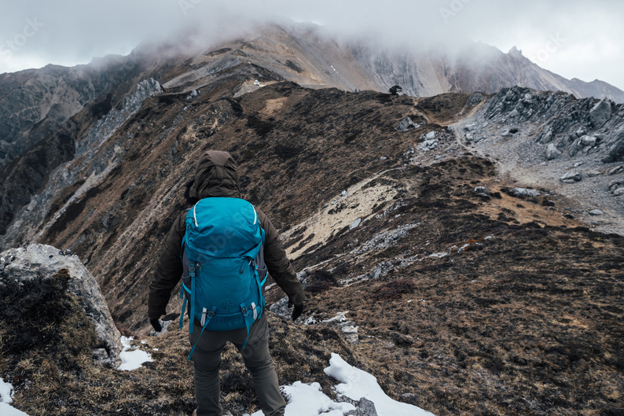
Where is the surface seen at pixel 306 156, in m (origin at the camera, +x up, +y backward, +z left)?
(6.96, -43.89, 0.89)

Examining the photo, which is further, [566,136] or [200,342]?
[566,136]

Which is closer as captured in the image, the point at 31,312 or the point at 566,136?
the point at 31,312

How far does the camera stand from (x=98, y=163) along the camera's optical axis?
6766cm

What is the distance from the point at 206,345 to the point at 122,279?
4063 cm

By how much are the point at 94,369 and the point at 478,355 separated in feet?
29.6

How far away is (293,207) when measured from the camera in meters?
35.0

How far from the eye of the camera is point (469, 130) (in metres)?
40.3

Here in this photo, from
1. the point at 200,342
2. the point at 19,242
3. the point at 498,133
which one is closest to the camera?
the point at 200,342

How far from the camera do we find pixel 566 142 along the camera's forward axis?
30.3 meters

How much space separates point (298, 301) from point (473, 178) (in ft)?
92.1

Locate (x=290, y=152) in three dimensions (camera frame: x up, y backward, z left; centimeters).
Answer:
(798, -4662, 328)

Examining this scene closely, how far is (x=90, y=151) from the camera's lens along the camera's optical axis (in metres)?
79.2

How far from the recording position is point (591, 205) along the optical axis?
21743 millimetres

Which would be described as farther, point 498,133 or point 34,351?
point 498,133

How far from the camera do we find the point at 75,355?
16.1 feet

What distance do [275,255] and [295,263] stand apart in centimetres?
2088

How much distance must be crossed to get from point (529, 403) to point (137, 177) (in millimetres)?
59641

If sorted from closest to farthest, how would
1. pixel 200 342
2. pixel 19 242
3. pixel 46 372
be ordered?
1. pixel 200 342
2. pixel 46 372
3. pixel 19 242

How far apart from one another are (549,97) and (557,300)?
36.1m

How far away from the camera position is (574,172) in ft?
85.5

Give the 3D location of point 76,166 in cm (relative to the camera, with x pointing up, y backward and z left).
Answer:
(1005, -7591, 5809)

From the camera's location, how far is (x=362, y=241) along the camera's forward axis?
2154cm
